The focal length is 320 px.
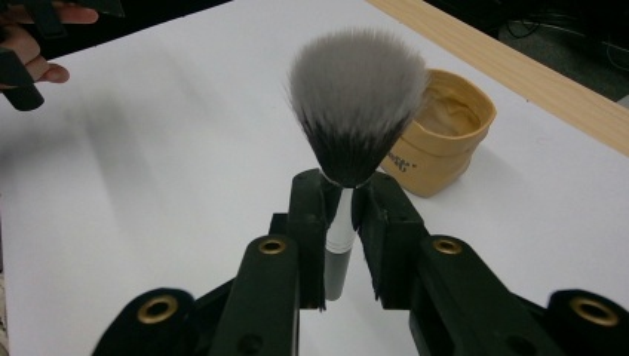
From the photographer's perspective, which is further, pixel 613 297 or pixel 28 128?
pixel 28 128

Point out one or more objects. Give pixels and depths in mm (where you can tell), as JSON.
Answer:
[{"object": "makeup brush", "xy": [349, 117], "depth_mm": 71}, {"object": "cup", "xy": [442, 134]}, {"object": "silver ferrule", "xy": [340, 223], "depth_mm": 95}]

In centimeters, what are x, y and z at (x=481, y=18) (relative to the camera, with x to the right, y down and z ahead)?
(78.2, -74.4, 148.5)

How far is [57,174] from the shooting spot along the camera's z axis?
12.02 inches

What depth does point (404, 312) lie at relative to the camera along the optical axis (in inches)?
8.77

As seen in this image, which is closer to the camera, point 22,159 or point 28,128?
point 22,159

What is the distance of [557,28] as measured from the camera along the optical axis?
1551 mm

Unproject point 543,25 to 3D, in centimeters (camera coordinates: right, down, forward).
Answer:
(112.9, -74.8, 156.3)

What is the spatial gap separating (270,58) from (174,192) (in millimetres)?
212

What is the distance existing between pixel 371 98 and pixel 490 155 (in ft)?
0.90

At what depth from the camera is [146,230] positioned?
268mm

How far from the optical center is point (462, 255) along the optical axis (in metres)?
0.07

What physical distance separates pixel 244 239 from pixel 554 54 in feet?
5.75

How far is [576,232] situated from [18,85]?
453 mm

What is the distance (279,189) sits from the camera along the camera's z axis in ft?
0.94

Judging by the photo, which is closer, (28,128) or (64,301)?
(64,301)

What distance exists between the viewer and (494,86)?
35.7cm

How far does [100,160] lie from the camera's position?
31.4 cm
